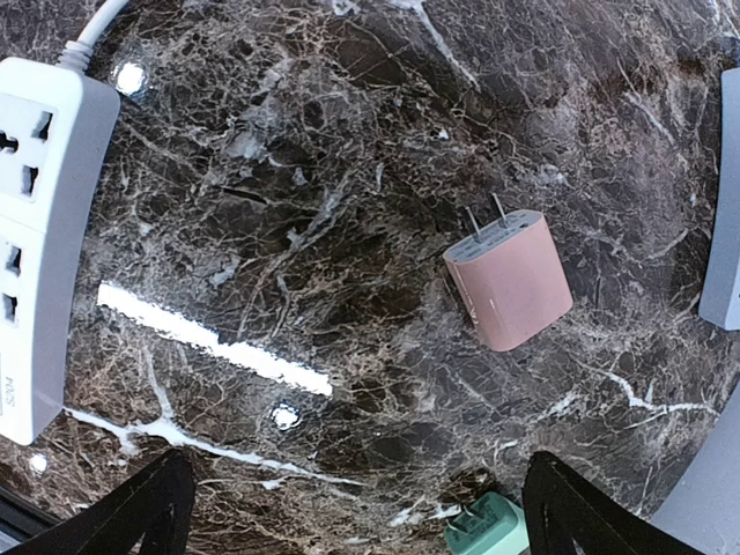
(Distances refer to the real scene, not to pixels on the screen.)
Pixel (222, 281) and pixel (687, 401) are 12.9 inches apart.
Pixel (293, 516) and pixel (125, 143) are 7.7 inches apart.
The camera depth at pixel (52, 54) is 4.5 inches.
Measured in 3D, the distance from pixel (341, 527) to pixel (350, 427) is 2.8 inches.
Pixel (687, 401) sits 8.7 inches from the camera.
